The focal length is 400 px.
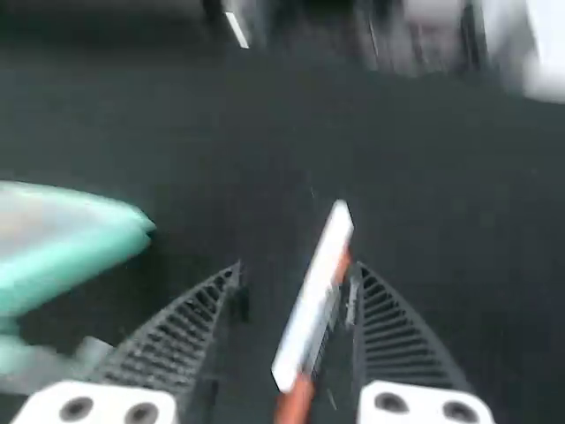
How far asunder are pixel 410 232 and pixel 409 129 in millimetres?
91

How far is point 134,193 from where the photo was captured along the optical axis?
0.309 m

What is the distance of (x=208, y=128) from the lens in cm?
33.4

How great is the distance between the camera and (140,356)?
0.086 m

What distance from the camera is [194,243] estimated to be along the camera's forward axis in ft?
0.964

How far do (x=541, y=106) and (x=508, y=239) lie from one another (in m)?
0.132

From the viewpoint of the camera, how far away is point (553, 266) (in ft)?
0.946

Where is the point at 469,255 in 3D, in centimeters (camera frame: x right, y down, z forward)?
(13.9, 3.6, 29.2)

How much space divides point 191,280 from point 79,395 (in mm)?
212

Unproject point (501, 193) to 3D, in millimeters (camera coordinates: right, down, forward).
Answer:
(173, -9, 310)

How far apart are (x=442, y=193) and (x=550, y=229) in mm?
81

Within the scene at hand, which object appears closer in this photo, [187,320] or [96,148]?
[187,320]

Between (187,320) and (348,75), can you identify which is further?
(348,75)

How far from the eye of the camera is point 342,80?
0.354 m

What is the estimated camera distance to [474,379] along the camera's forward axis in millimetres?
260

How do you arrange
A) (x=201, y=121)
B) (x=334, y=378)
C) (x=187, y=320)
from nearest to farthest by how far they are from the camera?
(x=187, y=320), (x=334, y=378), (x=201, y=121)

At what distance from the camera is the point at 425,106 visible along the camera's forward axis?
1.124ft
